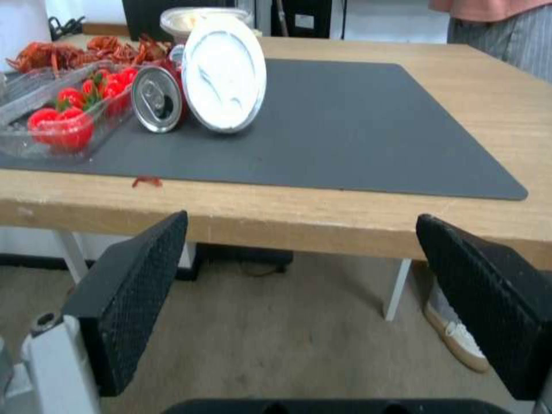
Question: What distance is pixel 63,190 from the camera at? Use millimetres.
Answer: 227

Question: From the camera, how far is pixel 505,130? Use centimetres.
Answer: 30.3

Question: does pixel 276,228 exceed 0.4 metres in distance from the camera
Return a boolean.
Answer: false

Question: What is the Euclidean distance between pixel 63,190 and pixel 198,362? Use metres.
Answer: 0.804

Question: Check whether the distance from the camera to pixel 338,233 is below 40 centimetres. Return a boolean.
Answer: true

